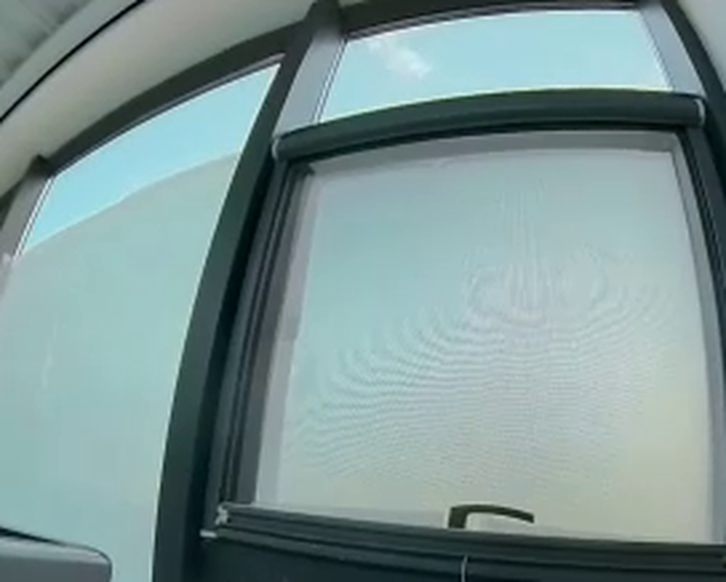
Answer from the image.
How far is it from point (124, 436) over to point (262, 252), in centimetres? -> 51.8
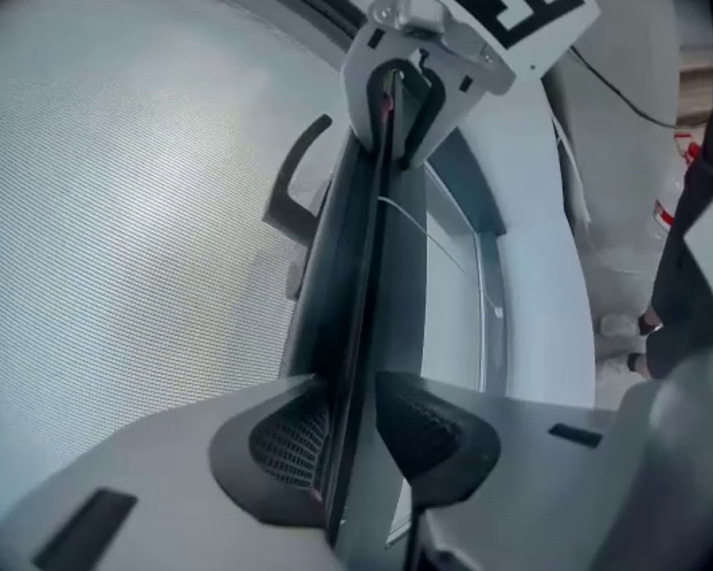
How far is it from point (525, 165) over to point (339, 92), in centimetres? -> 57.4
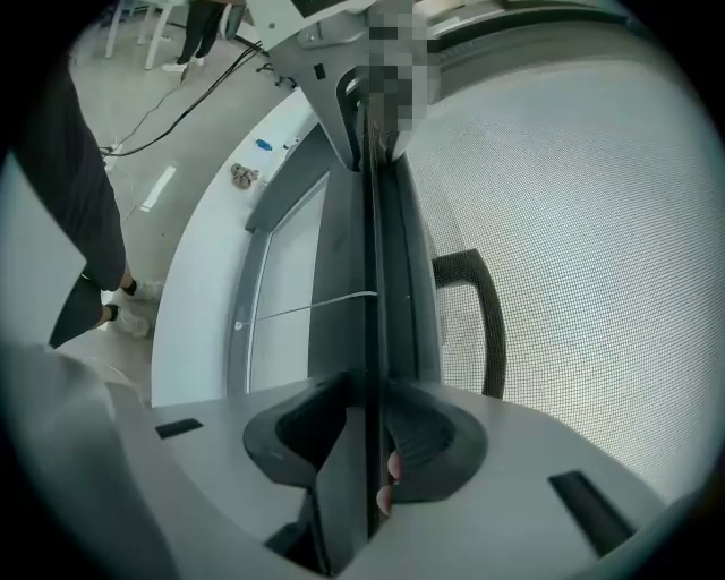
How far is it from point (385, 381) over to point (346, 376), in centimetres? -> 3.0
